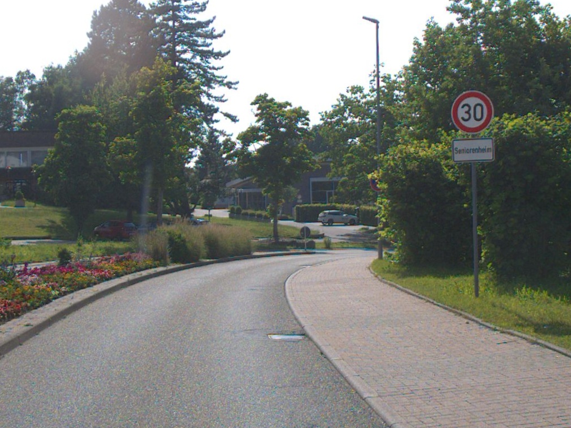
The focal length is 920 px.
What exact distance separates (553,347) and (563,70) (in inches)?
793

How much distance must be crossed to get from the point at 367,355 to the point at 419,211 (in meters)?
12.5

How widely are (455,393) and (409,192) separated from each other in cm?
1470

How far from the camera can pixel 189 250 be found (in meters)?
30.0

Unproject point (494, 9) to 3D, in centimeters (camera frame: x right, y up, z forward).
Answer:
(646, 603, 2849)

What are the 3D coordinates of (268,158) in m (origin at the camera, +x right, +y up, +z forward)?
(-1.12, 3.43, 59.23)

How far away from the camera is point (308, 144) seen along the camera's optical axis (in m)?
61.1

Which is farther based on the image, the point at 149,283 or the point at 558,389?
the point at 149,283

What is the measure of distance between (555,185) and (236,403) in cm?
1054

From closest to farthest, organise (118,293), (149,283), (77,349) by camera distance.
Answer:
(77,349)
(118,293)
(149,283)

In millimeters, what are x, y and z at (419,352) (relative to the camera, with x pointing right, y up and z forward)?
(1463, -1442, 10069)

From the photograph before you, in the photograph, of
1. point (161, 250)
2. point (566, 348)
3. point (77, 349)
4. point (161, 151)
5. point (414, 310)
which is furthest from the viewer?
point (161, 151)

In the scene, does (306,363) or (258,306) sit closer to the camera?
(306,363)

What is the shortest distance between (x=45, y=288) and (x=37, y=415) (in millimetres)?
9098

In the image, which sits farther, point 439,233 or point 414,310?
point 439,233

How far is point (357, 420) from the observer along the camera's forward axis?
6.94m

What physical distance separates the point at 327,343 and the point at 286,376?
2.05m

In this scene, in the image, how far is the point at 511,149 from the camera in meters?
15.9

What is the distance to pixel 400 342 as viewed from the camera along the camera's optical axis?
36.1ft

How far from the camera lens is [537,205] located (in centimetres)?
1630

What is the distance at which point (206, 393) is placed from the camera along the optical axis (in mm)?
7897

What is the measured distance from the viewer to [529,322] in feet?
36.2

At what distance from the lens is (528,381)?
7.83 metres
